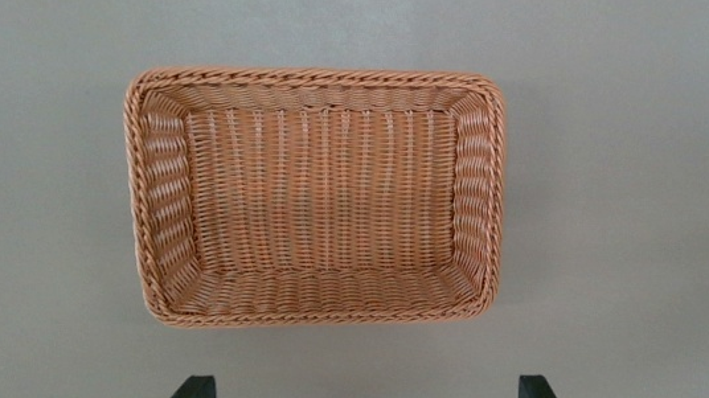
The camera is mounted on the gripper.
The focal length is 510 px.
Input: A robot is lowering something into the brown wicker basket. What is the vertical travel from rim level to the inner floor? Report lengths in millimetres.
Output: roughly 57 mm
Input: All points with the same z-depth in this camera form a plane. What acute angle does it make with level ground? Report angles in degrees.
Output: roughly 12°
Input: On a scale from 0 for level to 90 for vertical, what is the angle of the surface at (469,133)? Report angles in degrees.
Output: roughly 65°
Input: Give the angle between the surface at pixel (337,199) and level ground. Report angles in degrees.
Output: roughly 1°
